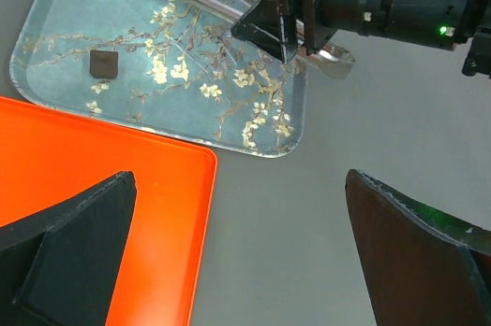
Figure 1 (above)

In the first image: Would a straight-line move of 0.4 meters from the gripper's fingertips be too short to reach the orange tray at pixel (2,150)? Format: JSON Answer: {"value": false}
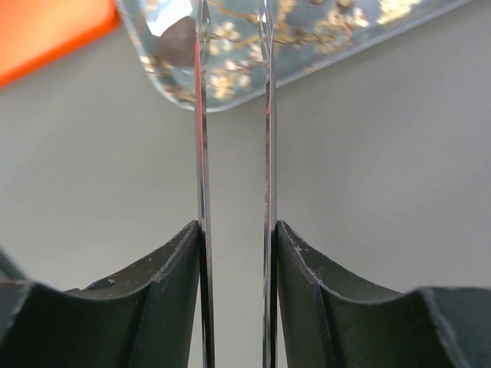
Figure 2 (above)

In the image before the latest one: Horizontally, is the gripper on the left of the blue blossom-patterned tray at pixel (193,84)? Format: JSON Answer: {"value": false}
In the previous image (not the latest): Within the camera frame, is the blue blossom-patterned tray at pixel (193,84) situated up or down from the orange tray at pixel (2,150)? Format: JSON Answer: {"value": "up"}
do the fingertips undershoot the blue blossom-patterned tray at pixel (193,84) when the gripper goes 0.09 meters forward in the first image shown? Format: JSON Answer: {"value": true}
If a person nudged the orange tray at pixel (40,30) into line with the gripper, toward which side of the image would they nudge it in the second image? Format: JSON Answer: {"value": "right"}
